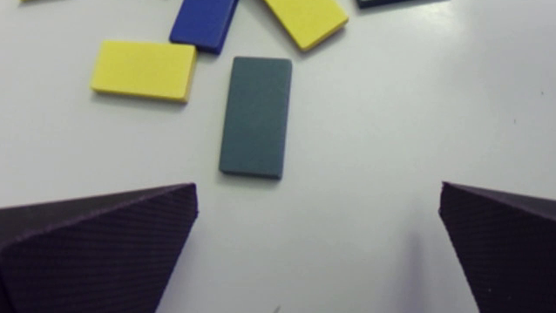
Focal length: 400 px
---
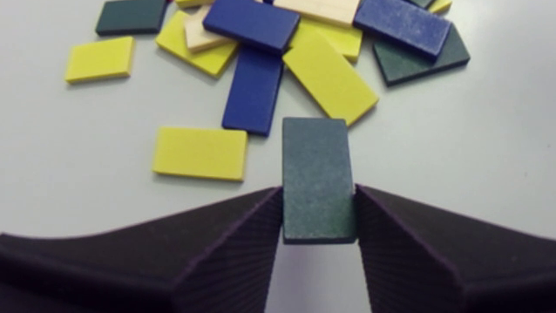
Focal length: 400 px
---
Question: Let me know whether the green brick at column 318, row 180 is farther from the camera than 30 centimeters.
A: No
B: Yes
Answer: A

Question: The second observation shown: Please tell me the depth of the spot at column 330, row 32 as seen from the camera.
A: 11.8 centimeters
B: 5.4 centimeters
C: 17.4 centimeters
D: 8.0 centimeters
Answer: C

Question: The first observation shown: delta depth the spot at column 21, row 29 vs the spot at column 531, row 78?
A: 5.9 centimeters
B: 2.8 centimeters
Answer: B

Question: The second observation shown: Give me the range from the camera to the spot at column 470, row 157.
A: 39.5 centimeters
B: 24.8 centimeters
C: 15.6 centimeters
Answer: C

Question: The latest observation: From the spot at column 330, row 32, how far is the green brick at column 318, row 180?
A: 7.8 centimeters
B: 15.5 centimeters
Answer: A

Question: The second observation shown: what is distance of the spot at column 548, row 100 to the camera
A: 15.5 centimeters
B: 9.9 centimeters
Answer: A

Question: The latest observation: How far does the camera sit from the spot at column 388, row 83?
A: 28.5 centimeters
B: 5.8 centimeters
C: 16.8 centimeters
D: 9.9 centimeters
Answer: C

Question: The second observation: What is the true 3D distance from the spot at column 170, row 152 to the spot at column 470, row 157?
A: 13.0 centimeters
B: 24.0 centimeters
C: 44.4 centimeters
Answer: A

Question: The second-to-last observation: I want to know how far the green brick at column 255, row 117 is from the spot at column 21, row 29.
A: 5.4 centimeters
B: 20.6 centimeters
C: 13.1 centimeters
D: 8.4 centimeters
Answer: C

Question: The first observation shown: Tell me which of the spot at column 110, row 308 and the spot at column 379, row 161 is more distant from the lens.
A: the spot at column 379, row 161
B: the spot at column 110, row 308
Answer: A

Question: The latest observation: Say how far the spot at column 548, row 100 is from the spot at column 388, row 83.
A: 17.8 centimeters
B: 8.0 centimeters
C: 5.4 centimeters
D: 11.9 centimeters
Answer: B

